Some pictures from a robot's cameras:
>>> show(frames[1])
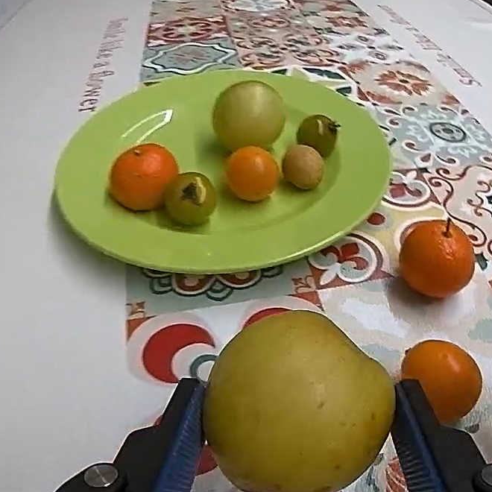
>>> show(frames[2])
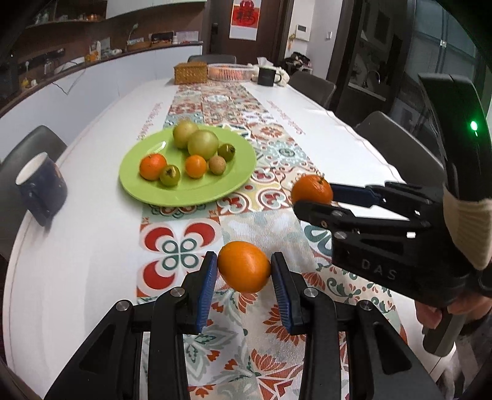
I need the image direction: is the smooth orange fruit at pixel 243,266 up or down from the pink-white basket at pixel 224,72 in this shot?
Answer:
down
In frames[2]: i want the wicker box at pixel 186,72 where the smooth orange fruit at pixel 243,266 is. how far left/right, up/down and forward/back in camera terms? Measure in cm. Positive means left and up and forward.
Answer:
(-26.4, -66.9, -57.7)
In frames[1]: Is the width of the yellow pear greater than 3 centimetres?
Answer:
yes
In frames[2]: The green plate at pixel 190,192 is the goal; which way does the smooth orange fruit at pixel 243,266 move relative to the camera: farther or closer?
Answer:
farther
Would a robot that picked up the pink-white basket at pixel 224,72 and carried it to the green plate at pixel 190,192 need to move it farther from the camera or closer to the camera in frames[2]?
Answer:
closer
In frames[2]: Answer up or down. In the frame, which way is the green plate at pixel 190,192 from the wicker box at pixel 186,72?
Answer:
down
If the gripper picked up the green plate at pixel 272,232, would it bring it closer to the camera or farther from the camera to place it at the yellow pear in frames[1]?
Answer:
closer
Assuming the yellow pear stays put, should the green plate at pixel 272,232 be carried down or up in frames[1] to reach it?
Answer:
down
